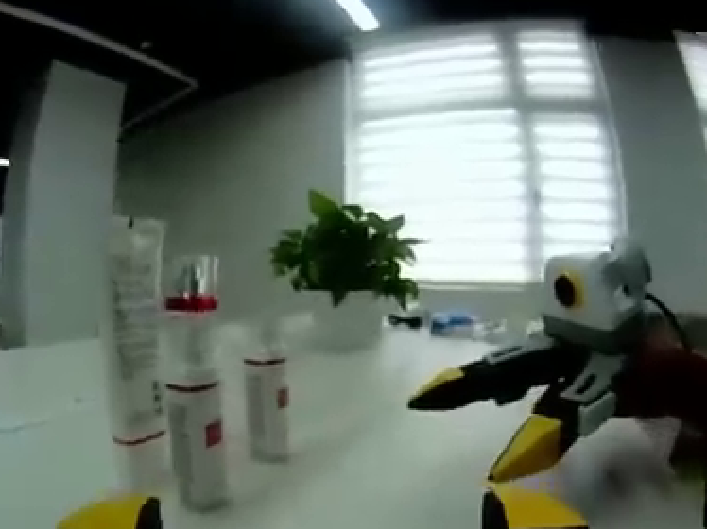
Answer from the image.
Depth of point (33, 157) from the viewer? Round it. From the lens, point (33, 157) is about 1.9 m away.
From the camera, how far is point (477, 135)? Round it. The distance between the lens and point (477, 135) is 2.3 m.
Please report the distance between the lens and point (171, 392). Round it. In this image, the depth of point (171, 392) is roughly 0.2 m.
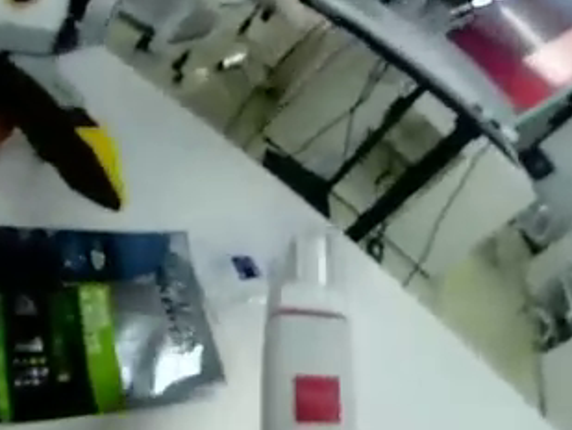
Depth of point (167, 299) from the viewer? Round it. From the lens, point (167, 299) is about 0.2 m away.
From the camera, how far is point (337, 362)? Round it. The distance between the lens and point (337, 362) is 0.1 m.
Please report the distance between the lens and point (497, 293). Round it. In this image, the depth of point (497, 293) is roughly 2.6 m.
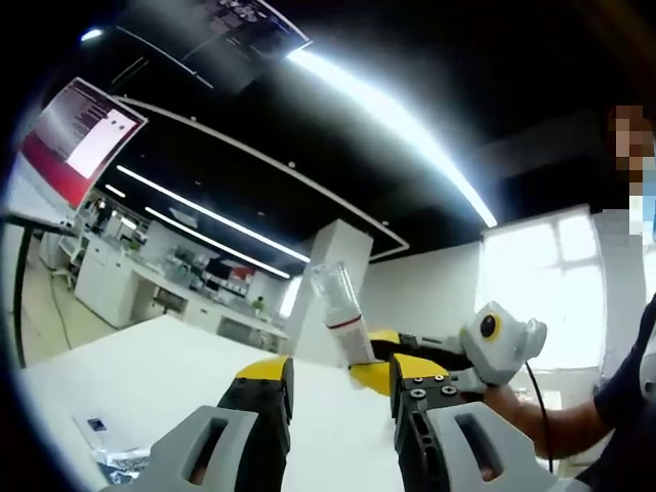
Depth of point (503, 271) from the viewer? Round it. From the lens, point (503, 271) is about 2.1 m away.
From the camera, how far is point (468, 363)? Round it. The distance between the lens and point (468, 363) is 0.2 m.
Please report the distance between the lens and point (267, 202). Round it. In this image, the depth of point (267, 202) is roughly 3.4 m.
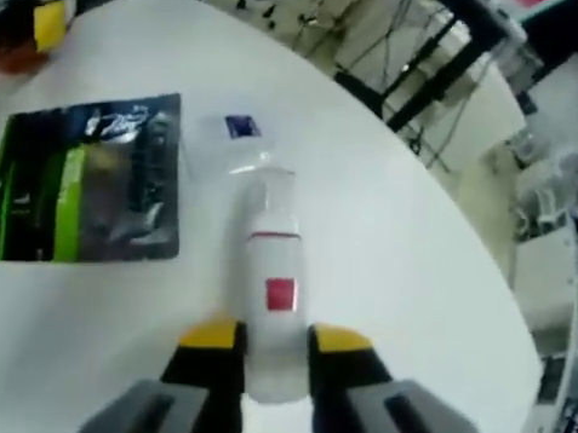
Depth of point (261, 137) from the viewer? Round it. From the lens, point (261, 137) is about 0.2 m away.
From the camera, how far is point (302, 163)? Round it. The distance between the lens and point (302, 163) is 0.2 m.
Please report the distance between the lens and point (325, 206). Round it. In this image, the depth of point (325, 206) is roughly 0.2 m.
